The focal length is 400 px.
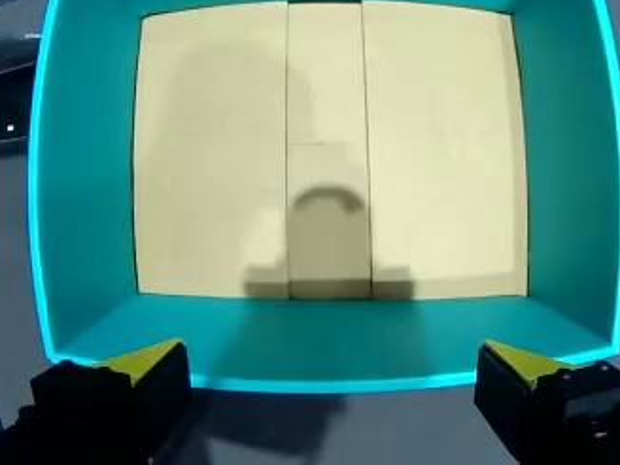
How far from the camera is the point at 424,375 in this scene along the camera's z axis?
0.202 metres

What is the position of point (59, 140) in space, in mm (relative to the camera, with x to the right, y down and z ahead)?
(-174, -59, 231)

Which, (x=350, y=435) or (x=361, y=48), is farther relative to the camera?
(x=350, y=435)

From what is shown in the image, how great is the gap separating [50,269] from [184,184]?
0.146 m

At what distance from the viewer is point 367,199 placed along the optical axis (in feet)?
1.072

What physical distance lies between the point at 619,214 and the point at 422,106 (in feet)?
0.608

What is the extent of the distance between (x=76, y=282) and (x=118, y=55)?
0.626 feet

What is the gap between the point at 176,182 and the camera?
1.106ft

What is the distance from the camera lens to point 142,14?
1.048ft

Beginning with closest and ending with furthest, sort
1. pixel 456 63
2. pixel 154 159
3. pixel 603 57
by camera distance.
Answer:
pixel 603 57, pixel 456 63, pixel 154 159

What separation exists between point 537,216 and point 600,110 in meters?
0.124

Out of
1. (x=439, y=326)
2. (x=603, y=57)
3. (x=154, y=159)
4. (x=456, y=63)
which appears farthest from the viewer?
(x=154, y=159)

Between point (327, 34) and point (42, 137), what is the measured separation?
24.2cm

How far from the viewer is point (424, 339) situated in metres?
0.249

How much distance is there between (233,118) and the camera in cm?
32.8

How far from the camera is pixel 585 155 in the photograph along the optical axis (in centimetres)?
22.2

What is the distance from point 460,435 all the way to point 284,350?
23.5 centimetres

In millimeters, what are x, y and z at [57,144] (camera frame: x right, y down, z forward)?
(-174, -56, 229)

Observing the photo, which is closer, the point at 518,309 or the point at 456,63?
the point at 518,309

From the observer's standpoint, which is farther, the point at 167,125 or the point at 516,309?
the point at 167,125

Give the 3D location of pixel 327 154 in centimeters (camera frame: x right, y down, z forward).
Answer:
(1.4, -6.5, 32.6)

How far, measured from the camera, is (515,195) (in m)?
0.317

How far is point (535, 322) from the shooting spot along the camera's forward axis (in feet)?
0.835
